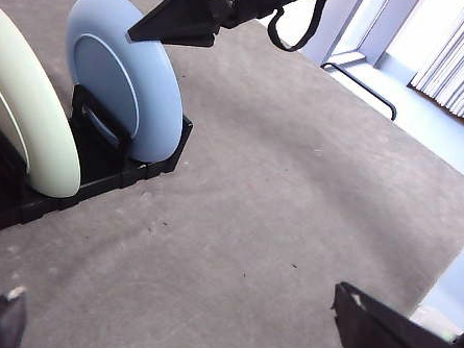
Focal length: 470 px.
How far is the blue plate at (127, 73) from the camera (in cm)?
48.1
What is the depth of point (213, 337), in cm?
46.2
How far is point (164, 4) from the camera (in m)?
0.433
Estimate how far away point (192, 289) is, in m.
0.495
